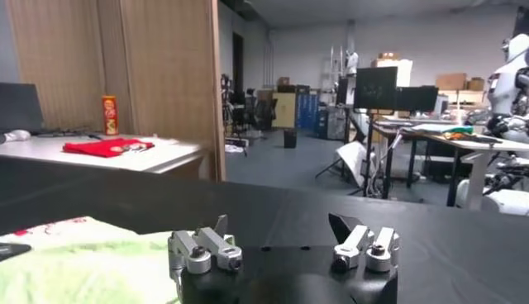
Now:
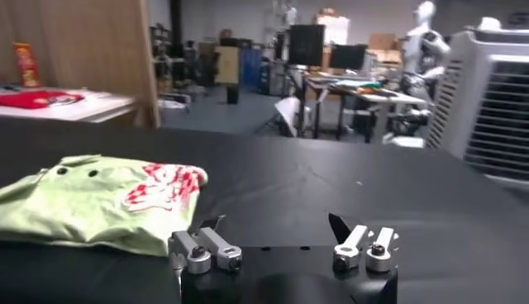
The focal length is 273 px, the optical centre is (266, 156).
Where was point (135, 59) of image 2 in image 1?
[204, 106]
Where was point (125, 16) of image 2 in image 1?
[198, 67]
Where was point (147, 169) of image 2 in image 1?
hidden
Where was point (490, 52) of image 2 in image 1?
out of view
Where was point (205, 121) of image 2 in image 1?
[263, 166]
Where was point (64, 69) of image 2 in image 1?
[140, 118]
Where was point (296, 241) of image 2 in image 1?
out of view
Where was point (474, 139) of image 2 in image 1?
out of view
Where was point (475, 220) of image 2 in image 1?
out of view
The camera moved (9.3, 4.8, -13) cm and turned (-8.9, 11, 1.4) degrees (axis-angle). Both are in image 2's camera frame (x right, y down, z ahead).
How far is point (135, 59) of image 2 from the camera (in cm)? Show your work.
In image 1: (204, 106)
Lens distortion: small
Without the rotation = (204, 106) rotated by (8.9, -11, -1.4) degrees = (139, 58)
Disparity in x = 139 - 135 = 4 px, too small to triangulate
Depth by eye ~ 157.0 cm
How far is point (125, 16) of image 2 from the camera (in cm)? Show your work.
In image 1: (198, 67)
Lens distortion: small
Without the rotation = (198, 67) rotated by (8.9, -11, -1.4) degrees = (128, 11)
Disparity in y = 11 - 16 = -5 px, too small to triangulate
Depth by eye ~ 147.8 cm
